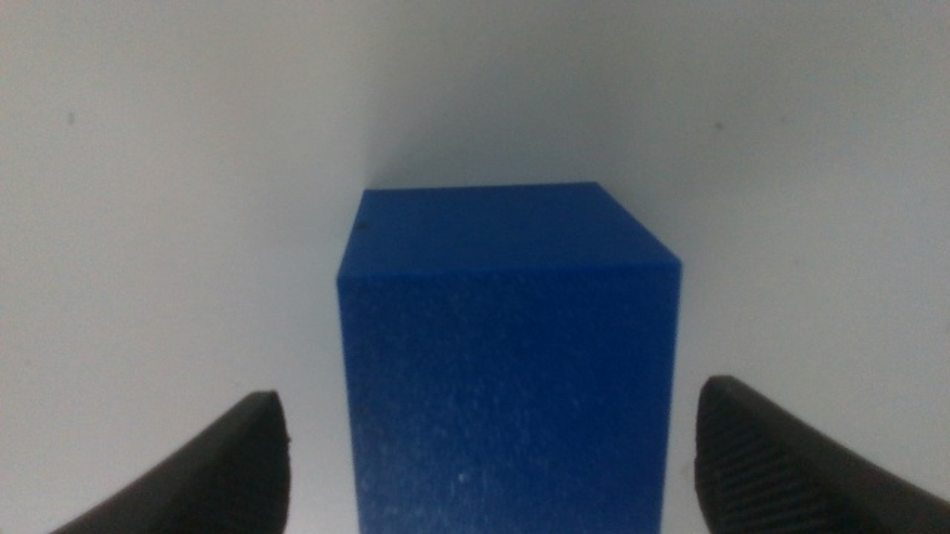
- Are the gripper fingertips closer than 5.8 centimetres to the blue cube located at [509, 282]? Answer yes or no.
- Yes.
